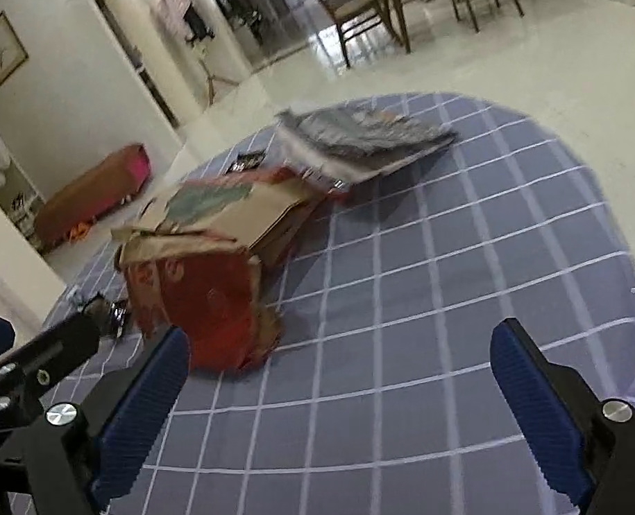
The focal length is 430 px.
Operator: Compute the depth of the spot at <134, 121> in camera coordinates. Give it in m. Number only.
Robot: 3.06
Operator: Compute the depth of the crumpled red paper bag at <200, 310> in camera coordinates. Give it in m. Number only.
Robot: 0.26
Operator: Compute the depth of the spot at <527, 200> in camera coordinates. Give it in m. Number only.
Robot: 0.23
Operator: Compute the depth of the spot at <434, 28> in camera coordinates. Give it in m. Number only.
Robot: 2.80
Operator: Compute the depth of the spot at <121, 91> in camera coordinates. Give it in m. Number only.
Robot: 2.92
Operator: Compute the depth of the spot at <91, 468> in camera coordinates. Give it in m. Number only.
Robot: 0.06
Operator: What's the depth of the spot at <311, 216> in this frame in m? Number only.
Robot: 0.32
